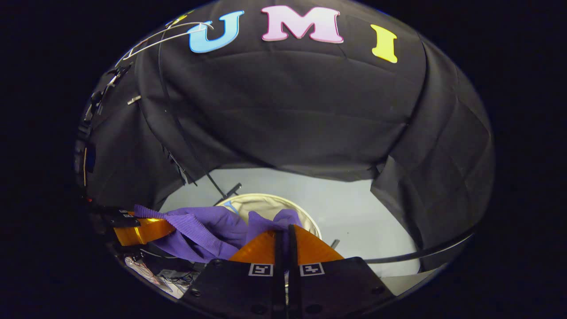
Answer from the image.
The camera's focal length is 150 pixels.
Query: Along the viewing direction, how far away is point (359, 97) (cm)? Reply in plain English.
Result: The z-distance from the camera to point (359, 97) is 55.7 cm.
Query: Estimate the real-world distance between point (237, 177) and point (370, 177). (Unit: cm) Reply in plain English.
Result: Going straight from point (237, 177) to point (370, 177) covers 109.6 cm.
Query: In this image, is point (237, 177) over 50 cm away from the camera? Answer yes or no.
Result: Yes
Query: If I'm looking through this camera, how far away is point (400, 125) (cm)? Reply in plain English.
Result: From where the picture was taken, point (400, 125) is about 63.9 cm away.
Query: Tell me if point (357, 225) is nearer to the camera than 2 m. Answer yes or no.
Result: Yes
